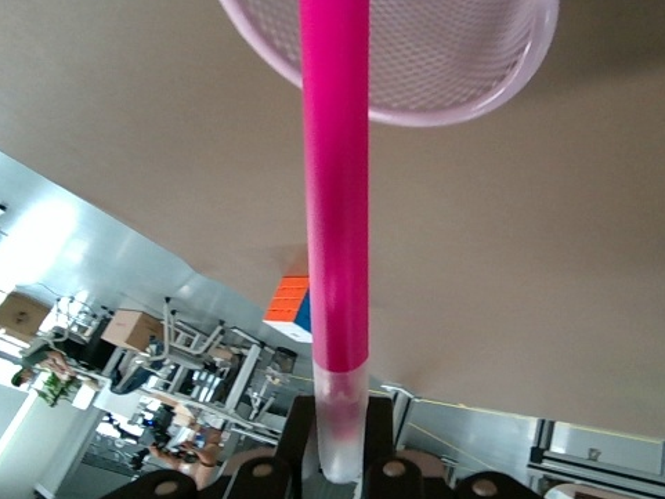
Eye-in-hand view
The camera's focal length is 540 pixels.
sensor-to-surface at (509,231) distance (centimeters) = 37.6
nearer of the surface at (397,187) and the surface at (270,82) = surface at (270,82)
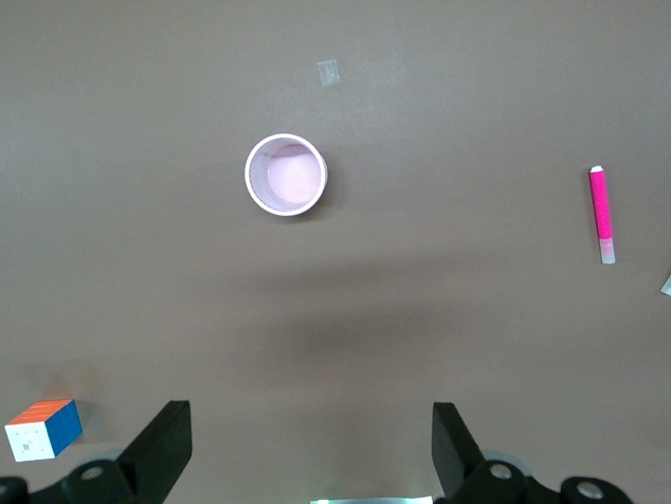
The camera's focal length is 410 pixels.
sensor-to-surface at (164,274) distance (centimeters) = 58.7
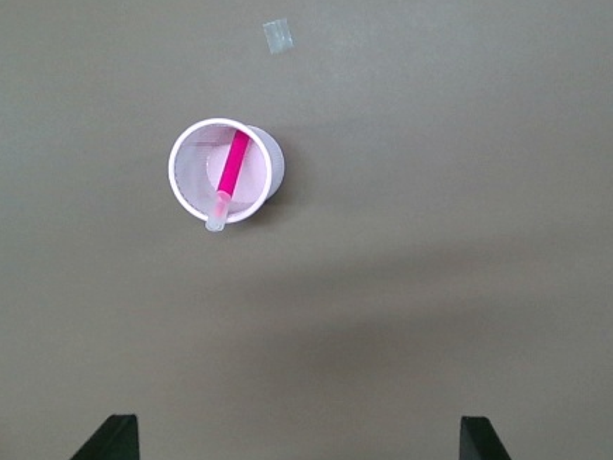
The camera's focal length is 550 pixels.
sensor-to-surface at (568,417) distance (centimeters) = 57.0
